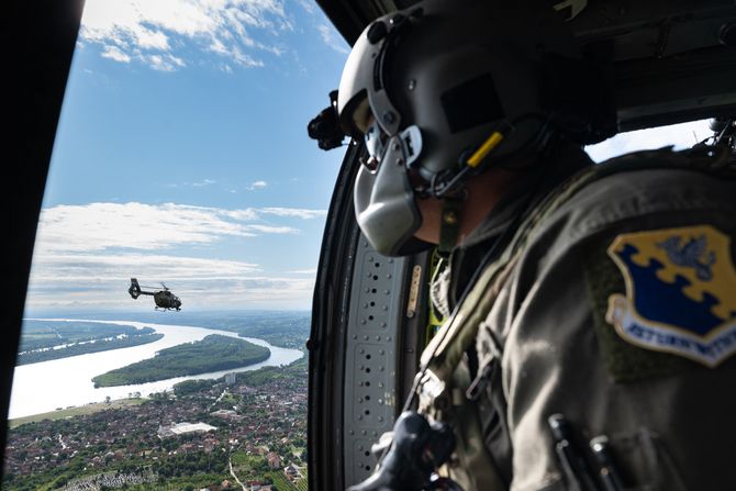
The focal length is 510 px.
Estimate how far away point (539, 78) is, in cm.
74.8
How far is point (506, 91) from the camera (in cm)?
73.2
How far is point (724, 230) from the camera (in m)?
0.49
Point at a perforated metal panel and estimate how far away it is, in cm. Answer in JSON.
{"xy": [371, 356], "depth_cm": 134.2}
